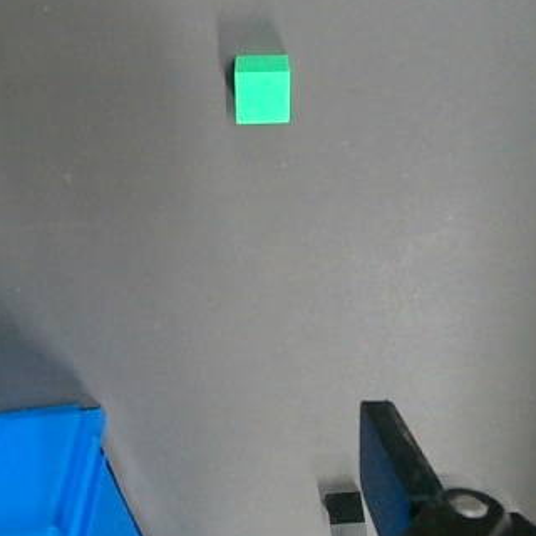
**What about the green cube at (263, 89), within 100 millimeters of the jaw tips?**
no

